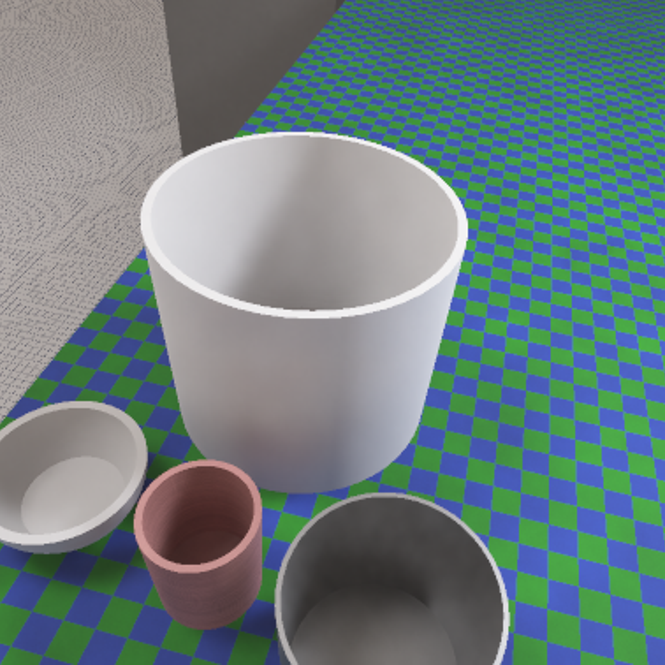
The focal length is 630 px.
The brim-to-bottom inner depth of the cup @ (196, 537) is 0.056 metres.
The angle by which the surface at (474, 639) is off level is 88 deg.
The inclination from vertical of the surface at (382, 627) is 90 deg.
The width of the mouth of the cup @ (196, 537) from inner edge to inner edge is 0.046 metres.
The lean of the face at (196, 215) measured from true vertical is 1 deg.
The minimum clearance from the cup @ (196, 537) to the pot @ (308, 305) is 0.026 metres.
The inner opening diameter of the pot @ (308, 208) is 0.146 metres.
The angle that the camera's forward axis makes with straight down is 45 deg.
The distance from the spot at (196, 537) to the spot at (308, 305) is 0.182 metres.
